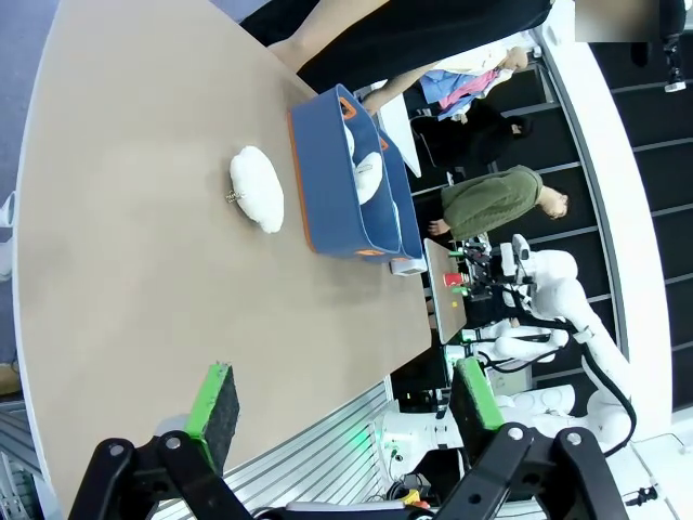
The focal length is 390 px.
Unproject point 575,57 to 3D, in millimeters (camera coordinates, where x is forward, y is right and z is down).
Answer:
(3688, 2903, -2569)

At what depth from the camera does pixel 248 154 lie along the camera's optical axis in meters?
0.44

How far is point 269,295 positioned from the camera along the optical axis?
52.4cm

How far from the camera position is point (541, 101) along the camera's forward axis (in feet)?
13.89

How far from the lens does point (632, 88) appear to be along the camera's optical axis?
10.965 feet

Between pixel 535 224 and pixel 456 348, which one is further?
pixel 535 224

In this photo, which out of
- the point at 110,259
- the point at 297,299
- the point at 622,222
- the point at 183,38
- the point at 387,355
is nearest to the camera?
the point at 110,259

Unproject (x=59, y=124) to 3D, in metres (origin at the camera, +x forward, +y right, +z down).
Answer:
(0.255, -0.234, -0.121)

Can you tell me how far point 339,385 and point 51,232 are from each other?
0.52m

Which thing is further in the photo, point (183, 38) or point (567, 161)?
point (567, 161)

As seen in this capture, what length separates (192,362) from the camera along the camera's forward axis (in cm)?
36.5

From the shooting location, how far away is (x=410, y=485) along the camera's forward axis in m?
1.06

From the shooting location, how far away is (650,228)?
3338mm

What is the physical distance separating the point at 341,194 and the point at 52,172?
398 mm

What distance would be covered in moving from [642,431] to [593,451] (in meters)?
5.02

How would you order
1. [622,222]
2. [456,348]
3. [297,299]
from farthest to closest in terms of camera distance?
[622,222] > [456,348] > [297,299]

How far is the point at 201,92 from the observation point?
44.5 cm

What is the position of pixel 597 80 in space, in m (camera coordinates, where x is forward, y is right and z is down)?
(3.576, 3.089, -2.235)

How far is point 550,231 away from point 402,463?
3.94 metres

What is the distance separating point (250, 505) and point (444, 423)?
652 millimetres

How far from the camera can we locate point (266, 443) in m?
0.44

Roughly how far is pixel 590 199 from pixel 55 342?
16.217ft

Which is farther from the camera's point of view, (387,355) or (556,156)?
(556,156)
